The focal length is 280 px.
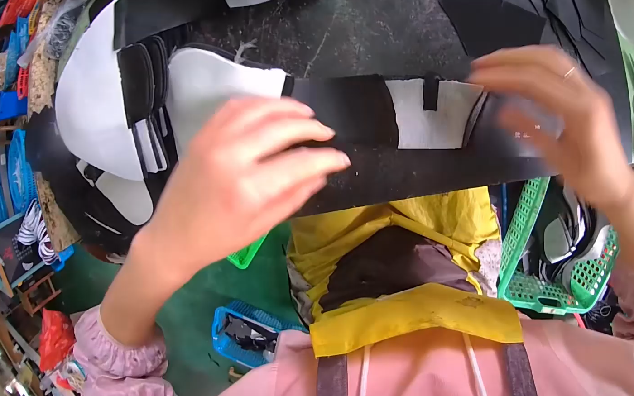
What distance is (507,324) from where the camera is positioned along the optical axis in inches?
7.25

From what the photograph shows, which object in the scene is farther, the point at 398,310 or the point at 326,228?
the point at 326,228

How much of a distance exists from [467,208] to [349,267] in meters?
0.181

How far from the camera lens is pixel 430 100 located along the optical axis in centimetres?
21.9

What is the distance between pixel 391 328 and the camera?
0.195 meters

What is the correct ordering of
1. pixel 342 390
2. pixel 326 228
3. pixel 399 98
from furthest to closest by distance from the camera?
pixel 326 228, pixel 399 98, pixel 342 390

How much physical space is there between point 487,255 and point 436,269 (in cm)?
10.3

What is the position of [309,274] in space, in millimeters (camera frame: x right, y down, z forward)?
(-12, 113, 406)

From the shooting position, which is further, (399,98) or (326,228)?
(326,228)

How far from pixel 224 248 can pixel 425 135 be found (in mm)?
186

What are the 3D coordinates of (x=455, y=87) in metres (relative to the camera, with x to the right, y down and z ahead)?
(0.114, -0.098, 0.203)

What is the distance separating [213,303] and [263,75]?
1476 mm

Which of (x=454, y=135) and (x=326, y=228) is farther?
(x=326, y=228)

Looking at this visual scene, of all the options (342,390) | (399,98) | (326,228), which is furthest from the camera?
(326,228)

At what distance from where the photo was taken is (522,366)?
143 millimetres

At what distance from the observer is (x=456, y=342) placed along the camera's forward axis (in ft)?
0.646

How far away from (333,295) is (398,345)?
167 millimetres

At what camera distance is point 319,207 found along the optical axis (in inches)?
10.63

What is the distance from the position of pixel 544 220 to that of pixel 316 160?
55.7 cm

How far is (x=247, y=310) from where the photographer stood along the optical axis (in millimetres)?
1227

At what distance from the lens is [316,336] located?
22.3 cm

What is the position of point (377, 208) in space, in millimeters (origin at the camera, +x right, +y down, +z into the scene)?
(80, 14, 364)

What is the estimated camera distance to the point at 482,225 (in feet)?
1.116
